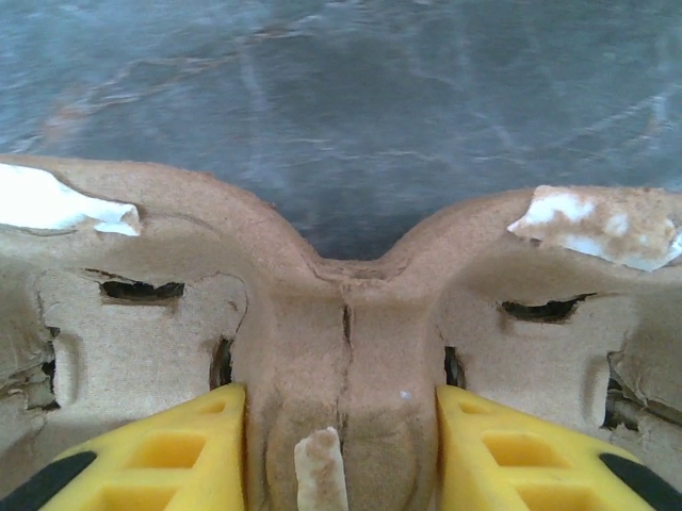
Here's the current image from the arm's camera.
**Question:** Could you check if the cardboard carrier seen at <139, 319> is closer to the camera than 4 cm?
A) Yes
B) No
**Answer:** B

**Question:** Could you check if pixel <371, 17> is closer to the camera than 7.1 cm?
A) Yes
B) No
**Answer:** B

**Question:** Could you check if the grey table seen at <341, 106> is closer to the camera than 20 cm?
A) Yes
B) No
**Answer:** A

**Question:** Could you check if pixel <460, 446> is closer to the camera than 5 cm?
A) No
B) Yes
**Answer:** A

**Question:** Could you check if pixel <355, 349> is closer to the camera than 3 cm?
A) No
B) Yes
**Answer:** A

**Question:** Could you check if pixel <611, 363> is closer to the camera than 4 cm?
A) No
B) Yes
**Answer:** A

